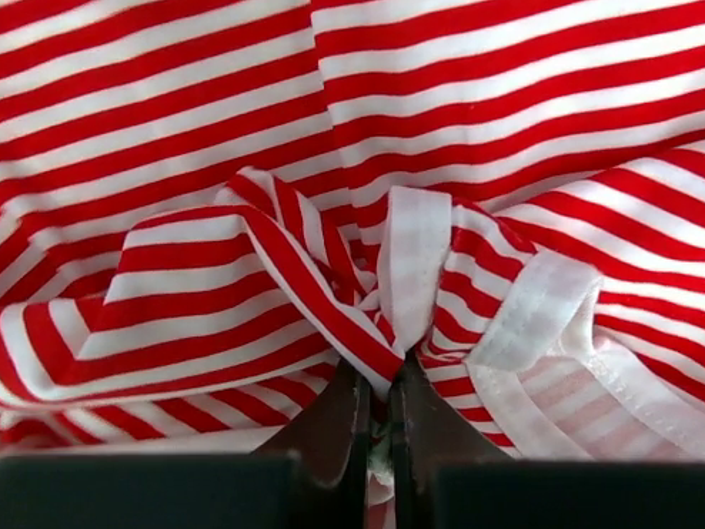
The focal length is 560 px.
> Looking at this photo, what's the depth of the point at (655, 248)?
12.5 centimetres
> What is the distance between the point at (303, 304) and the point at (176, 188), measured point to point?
4.5 centimetres
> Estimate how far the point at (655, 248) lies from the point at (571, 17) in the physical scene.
5.6 centimetres
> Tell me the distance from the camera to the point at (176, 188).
13.7 centimetres
